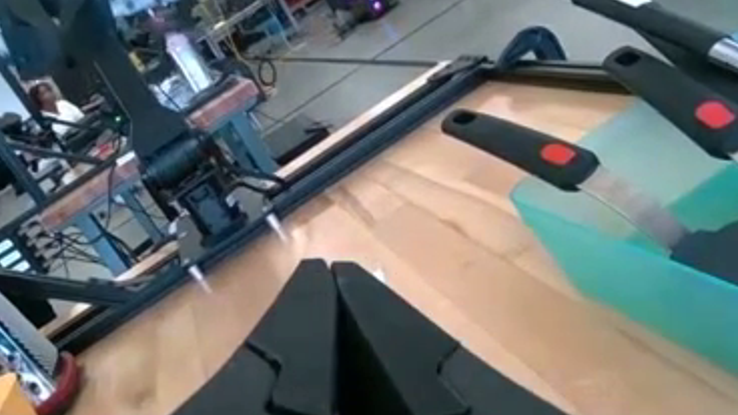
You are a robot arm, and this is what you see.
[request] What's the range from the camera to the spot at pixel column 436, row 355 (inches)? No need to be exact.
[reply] about 3in
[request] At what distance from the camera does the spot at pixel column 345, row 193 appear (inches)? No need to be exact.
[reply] about 29in
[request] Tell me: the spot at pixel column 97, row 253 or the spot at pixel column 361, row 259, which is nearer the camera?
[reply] the spot at pixel column 361, row 259
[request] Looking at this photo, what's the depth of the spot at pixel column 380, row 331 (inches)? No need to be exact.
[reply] about 3in
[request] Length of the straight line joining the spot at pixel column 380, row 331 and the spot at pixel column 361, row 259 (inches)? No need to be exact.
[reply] about 19in
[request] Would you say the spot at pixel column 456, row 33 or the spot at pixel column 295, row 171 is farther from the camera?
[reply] the spot at pixel column 456, row 33
